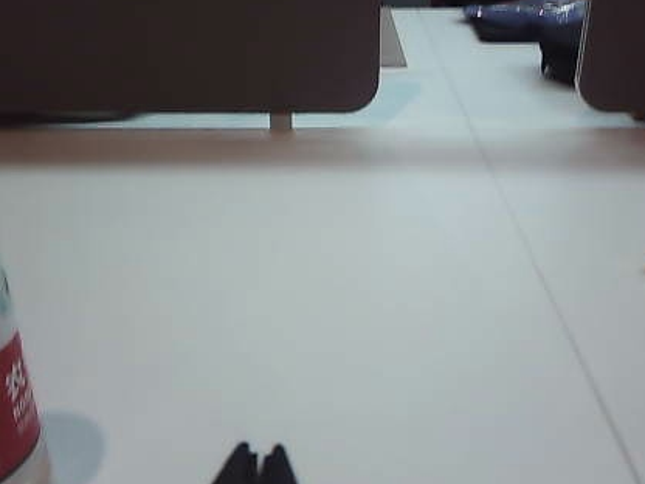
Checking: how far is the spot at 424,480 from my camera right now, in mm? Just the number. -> 320
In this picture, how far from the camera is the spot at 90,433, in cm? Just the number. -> 34.9
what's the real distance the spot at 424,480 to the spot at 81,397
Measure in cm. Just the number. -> 17.8
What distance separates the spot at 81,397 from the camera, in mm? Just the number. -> 371
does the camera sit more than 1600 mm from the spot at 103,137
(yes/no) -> No.
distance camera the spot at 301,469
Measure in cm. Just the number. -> 32.7
